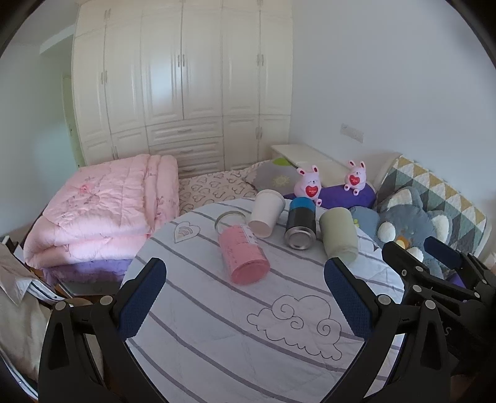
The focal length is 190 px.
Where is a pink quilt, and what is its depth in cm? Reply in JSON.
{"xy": [105, 211], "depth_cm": 72.1}
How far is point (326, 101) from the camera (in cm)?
138.4
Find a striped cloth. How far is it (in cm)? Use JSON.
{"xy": [276, 339], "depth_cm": 22.0}
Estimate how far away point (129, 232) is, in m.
0.707
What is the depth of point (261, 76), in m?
1.661
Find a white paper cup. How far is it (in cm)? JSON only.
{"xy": [269, 205], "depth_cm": 40.8}
